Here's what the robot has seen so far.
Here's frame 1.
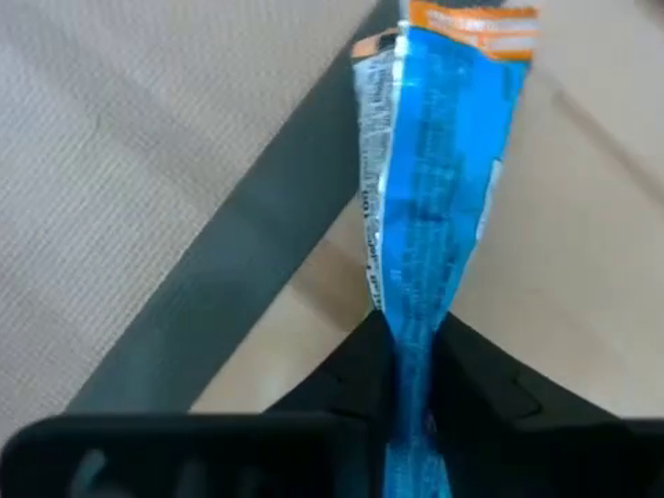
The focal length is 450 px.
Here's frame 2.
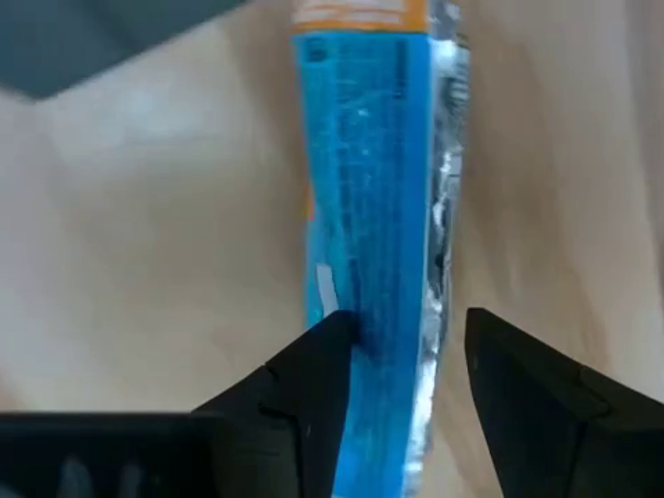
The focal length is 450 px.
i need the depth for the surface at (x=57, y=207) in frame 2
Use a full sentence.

The surface at (x=57, y=207) in frame 2 lies at roughly 0.118 metres from the camera.

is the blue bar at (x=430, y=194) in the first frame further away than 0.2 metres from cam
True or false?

False

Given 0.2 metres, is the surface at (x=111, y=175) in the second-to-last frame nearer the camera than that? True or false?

True

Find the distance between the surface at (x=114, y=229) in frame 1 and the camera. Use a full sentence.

The estimated depth of the surface at (x=114, y=229) in frame 1 from the camera is 0.123 metres.

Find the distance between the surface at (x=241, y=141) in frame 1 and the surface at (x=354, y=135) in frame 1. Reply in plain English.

Straight-line distance, the surface at (x=241, y=141) in frame 1 to the surface at (x=354, y=135) in frame 1: 0.030 metres.

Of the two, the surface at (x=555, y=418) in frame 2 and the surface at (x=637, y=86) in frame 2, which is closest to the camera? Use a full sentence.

Comparing how far the surface at (x=555, y=418) in frame 2 and the surface at (x=637, y=86) in frame 2 are from the camera, the nearer is the surface at (x=555, y=418) in frame 2.

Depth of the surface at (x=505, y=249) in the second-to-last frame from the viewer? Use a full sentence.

From where the picture was taken, the surface at (x=505, y=249) in the second-to-last frame is about 0.117 metres away.

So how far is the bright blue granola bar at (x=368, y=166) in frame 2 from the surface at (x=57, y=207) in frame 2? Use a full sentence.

The distance of the bright blue granola bar at (x=368, y=166) in frame 2 from the surface at (x=57, y=207) in frame 2 is about 0.080 metres.

